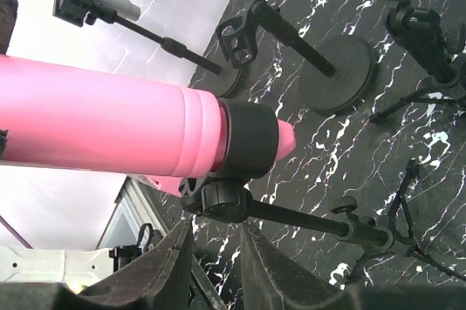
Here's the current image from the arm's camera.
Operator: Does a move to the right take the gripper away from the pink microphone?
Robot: yep
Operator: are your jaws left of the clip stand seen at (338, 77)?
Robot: yep
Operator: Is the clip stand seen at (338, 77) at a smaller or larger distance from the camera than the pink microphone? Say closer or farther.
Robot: farther
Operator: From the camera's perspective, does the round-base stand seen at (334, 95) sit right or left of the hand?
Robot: right
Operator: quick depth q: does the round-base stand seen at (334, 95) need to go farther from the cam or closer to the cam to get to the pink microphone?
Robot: closer
